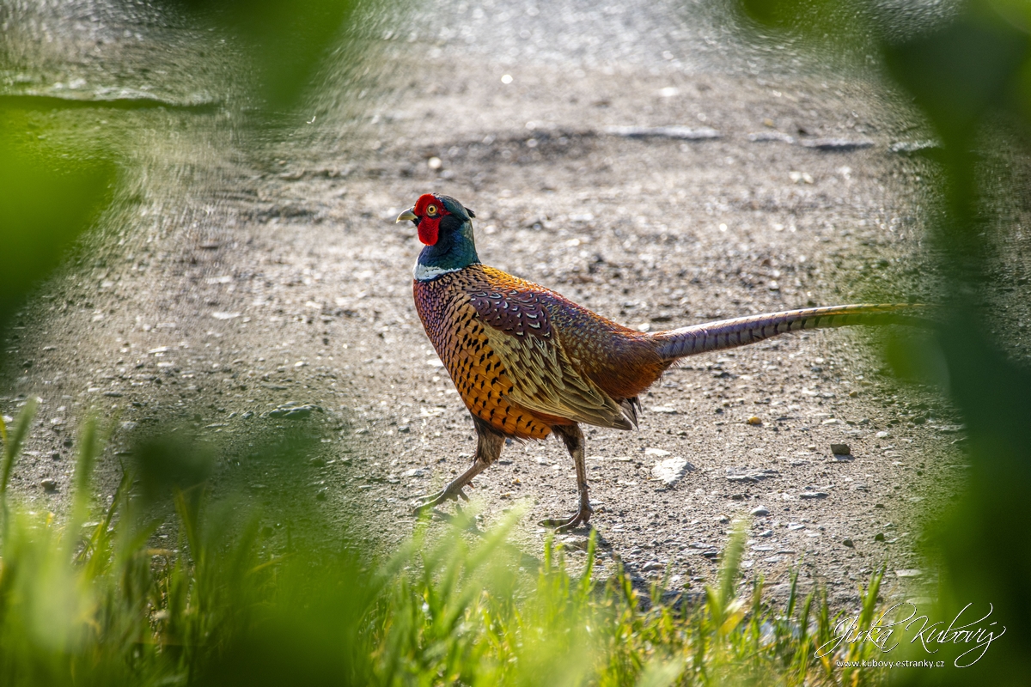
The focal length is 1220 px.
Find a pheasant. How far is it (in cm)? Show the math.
Location: (558, 346)
Endpoints: (426, 330), (908, 321)
Apparent span = √((908 − 426)² + (330 − 321)²) = 482 px
Physical span ≈ 74.0 cm
Distance from the camera = focal length × physical span ÷ apparent span = 1220 × 74.0 ÷ 482 = 187.3 cm
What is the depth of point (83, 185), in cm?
82.9
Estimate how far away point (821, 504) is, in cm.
190.2
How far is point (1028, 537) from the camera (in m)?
0.865
